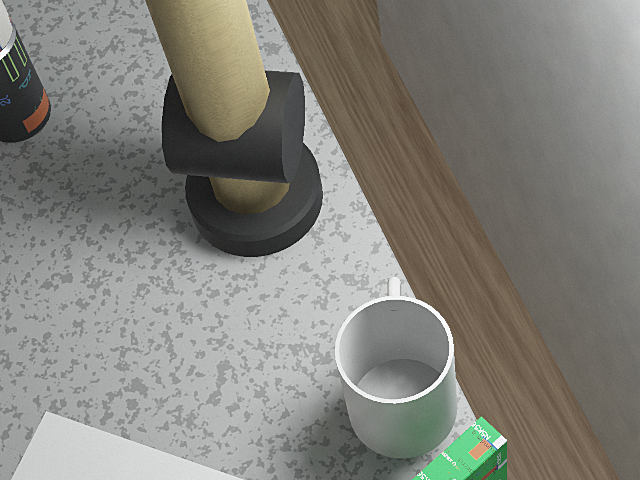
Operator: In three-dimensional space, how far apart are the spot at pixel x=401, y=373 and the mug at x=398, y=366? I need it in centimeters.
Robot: 0.7
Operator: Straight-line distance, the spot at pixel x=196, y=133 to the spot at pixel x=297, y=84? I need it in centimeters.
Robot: 9.4
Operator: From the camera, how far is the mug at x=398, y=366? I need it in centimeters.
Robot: 116.6
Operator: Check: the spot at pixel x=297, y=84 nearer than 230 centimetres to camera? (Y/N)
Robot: Y
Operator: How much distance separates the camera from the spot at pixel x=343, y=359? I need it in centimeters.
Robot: 109.1
